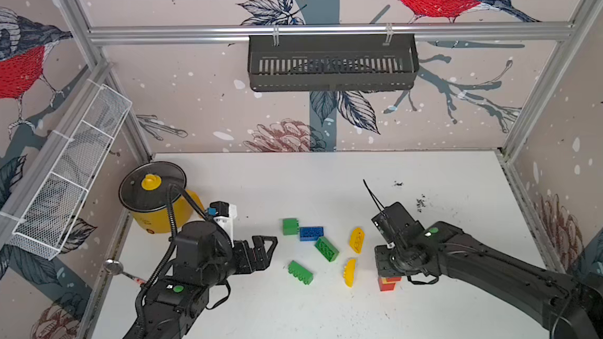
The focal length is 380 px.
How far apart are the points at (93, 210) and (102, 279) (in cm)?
18.4
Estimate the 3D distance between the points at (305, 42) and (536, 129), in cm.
75.5
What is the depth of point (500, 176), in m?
1.184
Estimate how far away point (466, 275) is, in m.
0.571
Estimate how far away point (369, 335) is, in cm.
86.9
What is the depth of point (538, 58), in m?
1.023
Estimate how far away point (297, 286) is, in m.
0.942
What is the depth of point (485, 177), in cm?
118.8
